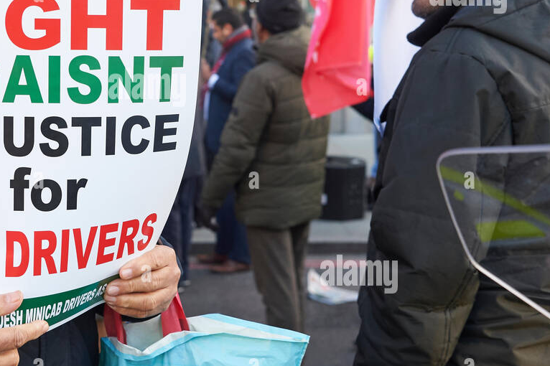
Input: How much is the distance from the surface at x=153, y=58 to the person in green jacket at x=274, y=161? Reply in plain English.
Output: Estimated: 7.6 ft.
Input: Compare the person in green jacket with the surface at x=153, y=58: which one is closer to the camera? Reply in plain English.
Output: Pretty sure it's the surface at x=153, y=58.
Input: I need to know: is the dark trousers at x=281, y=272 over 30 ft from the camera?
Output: no
